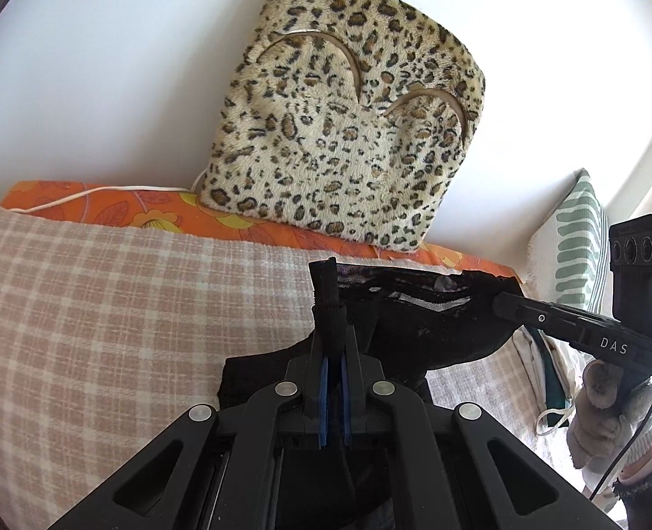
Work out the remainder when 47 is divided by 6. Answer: The remainder is 5, since 6 times 7 is 42.
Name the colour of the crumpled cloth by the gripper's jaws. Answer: Black
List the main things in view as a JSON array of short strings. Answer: ["animal-print cushion", "checked bedding", "patterned sheet", "crumpled garment or cloth", "striped cushion", "robot gripper", "gloved hand", "white cord", "wall"]
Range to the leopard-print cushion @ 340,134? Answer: About 35.6 centimetres
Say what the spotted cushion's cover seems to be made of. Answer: Plush, faux-fur fabric
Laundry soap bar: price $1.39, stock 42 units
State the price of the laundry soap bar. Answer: $1.39
